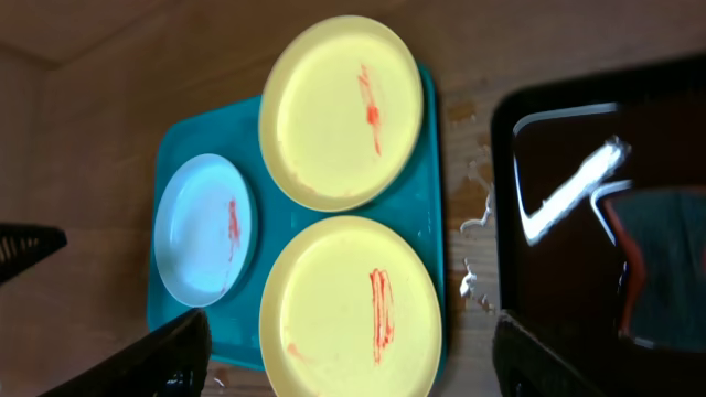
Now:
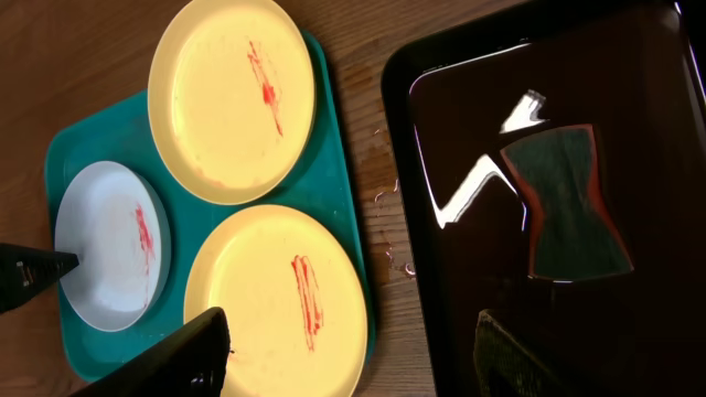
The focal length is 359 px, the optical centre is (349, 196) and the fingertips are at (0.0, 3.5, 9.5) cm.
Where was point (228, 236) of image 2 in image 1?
[313, 240]
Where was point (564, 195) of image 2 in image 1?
[676, 257]
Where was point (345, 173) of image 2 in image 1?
[438, 199]
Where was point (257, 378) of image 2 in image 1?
[320, 379]
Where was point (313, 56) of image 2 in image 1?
[422, 86]
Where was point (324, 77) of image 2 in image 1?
[430, 106]
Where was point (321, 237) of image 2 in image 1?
[403, 255]
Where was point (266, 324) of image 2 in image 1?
[336, 329]
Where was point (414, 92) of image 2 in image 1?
[520, 130]
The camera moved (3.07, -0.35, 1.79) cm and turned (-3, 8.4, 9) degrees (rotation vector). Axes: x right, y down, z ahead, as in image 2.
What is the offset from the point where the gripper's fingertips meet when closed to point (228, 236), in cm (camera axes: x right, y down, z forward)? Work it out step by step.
Same point in image 1: (313, 240)
Lens distortion: small
Corrected for the turn = (313, 240) rotated by (3, -8.4, -9) degrees = (265, 231)
Shift in x = 265 - 228 = 37 px
Pixels from centre = 265 - 349 = -84 px
Depth = (focal length * move right - pixels from centre * move ahead) / shift = (359 * 3.07 - (-84) * 1.79) / 37 = (1102.13 - (-150.36)) / 37 = 1252.49 / 37 = 33.9 cm
Right of the camera = (x - centre x) * depth / focal length = (228 - 349) * 33.9 / 359 = -11.4 cm
Down from the camera = (y - centre y) * depth / focal length = (236 - 196) * 33.9 / 359 = 3.8 cm
From the fingertips = (right, down, depth) - fingertips = (-11.4, 3.8, 33.9) - (0.0, 3.5, 9.5) = (-11.4, 0.3, 24.4) cm
Between the fingers? no
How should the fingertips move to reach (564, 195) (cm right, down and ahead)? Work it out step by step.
Same point in image 1: (676, 257)
Lens distortion: small
Corrected for the turn = (676, 257) rotated by (3, -8.4, -9) degrees = (593, 190)
Shift in x = 593 - 564 = 29 px
Pixels from centre = 593 - 349 = 244 px
Depth = (focal length * move right - pixels from centre * move ahead) / shift = (359 * 3.07 - 244 * 1.79) / 29 = (1102.13 - 436.76) / 29 = 665.37 / 29 = 22.9 cm
Right of the camera = (x - centre x) * depth / focal length = (564 - 349) * 22.9 / 359 = 13.7 cm
Down from the camera = (y - centre y) * depth / focal length = (195 - 196) * 22.9 / 359 = -0.1 cm
From the fingertips = (right, down, depth) - fingertips = (13.7, -0.1, 22.9) - (0.0, 3.5, 9.5) = (13.7, -3.6, 13.4) cm
Between the fingers? no
